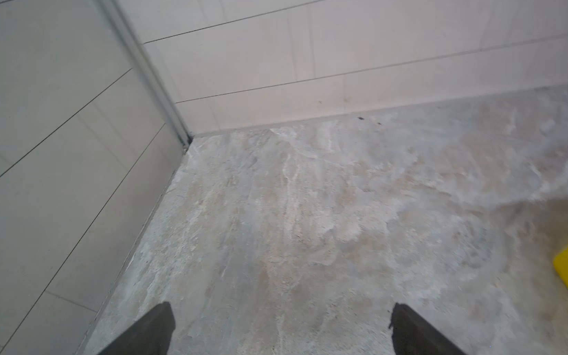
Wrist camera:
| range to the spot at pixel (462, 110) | 16.4 inches |
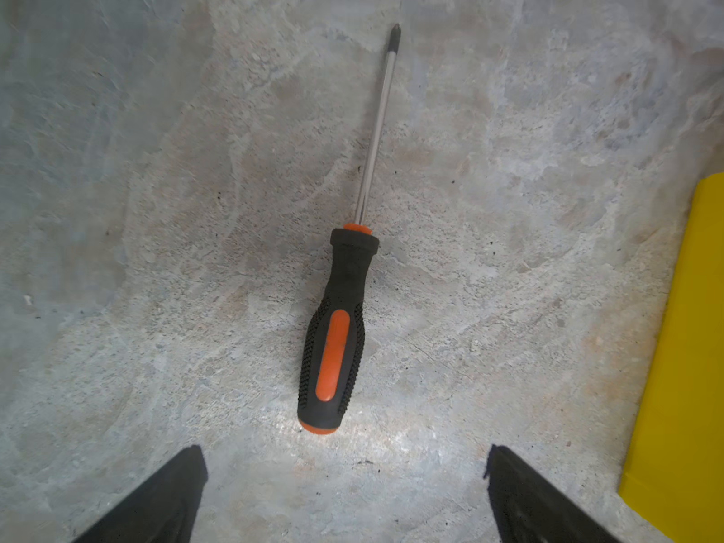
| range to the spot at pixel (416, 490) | 7.4 inches |
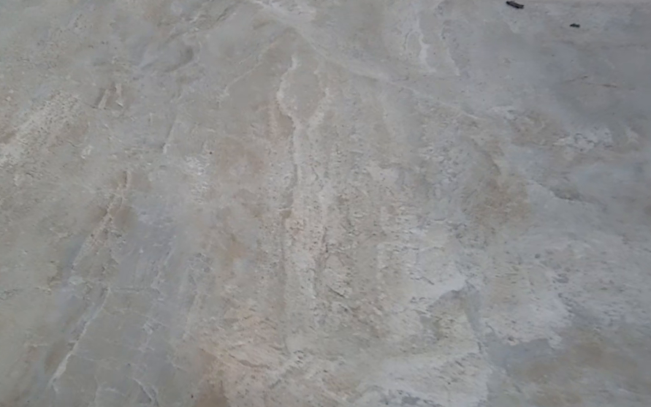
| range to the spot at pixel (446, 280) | 8.7 inches |
